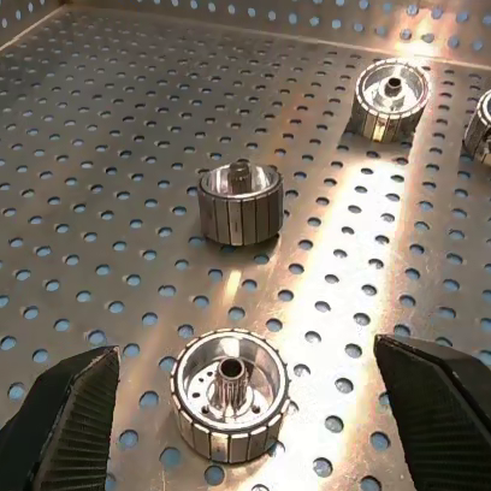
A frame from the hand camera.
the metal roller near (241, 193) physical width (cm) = 3.3
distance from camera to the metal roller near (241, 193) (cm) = 19.3
